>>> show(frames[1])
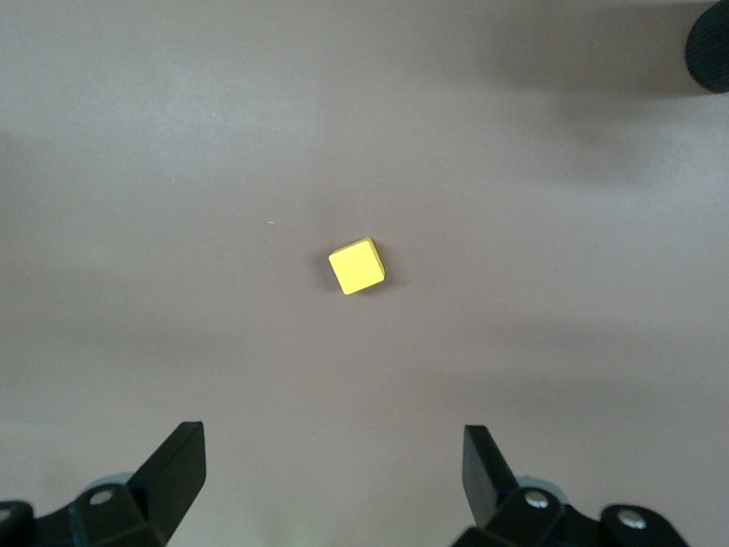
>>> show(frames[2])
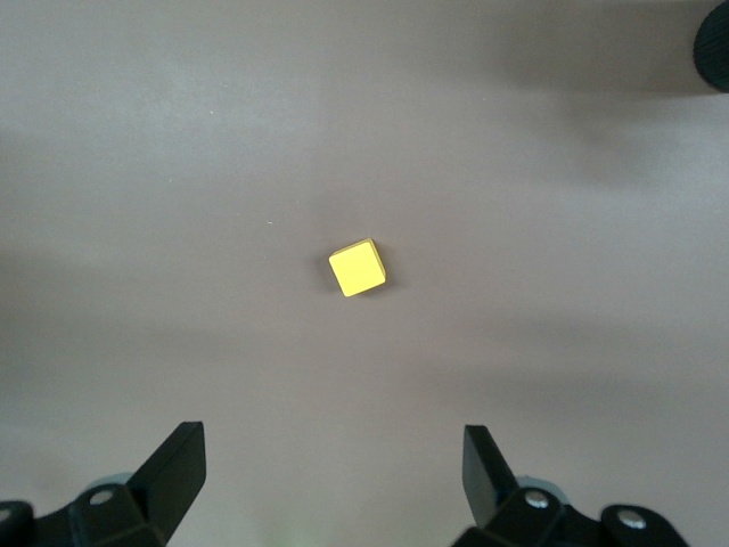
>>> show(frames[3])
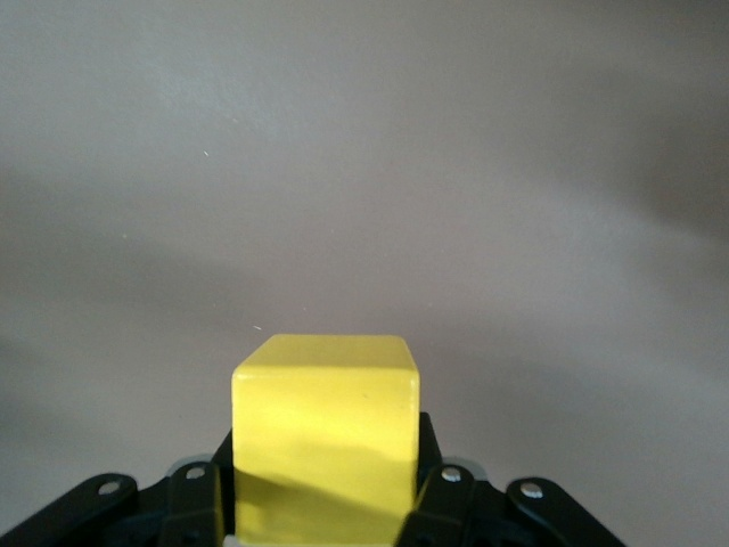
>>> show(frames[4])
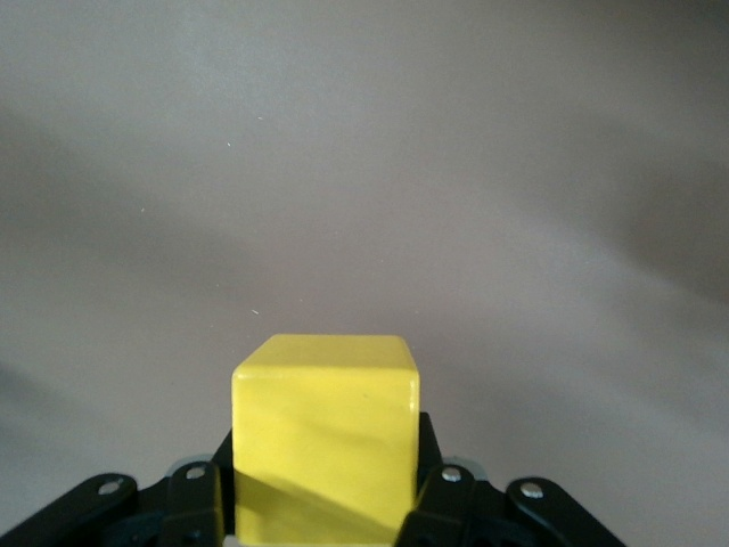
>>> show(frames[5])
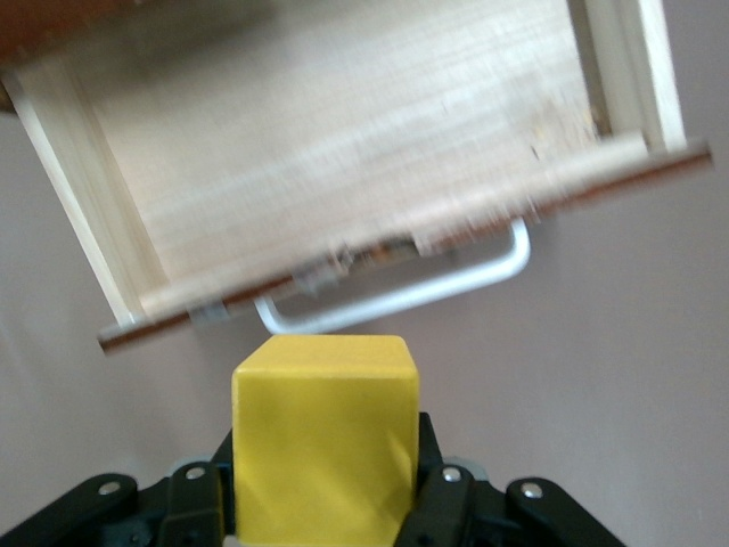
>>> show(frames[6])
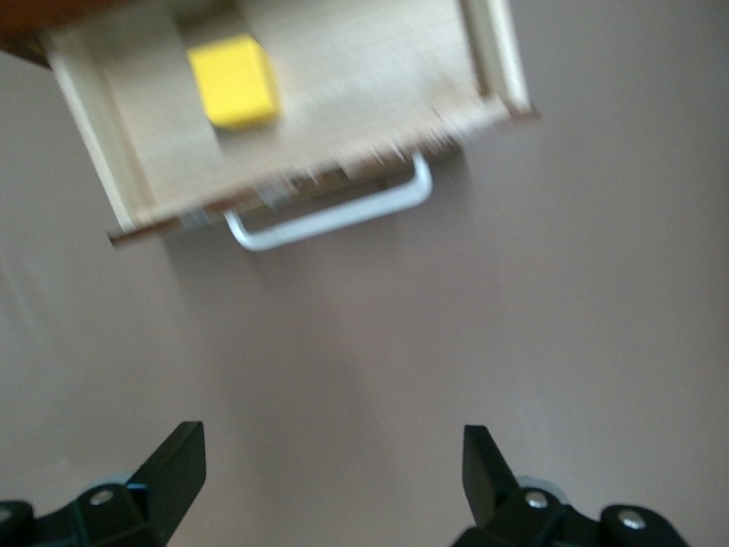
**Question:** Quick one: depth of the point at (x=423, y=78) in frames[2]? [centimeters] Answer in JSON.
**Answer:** {"result_cm": 49.4}

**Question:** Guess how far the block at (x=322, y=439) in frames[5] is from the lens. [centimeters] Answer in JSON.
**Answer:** {"result_cm": 11.4}

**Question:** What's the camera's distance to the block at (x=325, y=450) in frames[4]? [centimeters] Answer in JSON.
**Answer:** {"result_cm": 11.5}

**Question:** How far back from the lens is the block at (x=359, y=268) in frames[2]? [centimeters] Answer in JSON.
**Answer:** {"result_cm": 49.0}

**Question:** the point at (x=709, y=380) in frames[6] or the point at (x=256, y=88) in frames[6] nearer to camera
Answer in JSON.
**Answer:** {"result": "point at (x=256, y=88) in frames[6]"}

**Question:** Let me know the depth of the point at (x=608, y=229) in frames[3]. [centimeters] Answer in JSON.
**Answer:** {"result_cm": 33.7}

